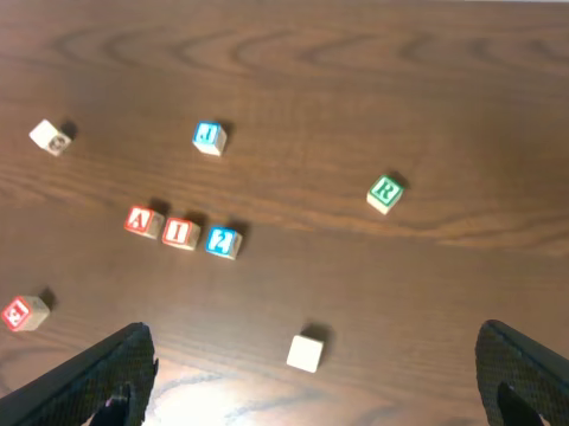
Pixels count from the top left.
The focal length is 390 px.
Can you tell how far the point at (170,314) is from the camera, in cm? Use a full sentence. Seen from the camera, the point at (170,314) lies at a depth of 47.2 centimeters.
Looking at this photo, what's the depth of the point at (491,75), in cm? Use a full sentence. Relative to the camera, the point at (491,75) sits at a depth of 47.7 centimeters.
which one closer to camera, the point at (232,215) or the point at (119,79)? Use a full sentence. Comparing how far the point at (232,215) and the point at (119,79) are from the camera, the nearer is the point at (232,215).
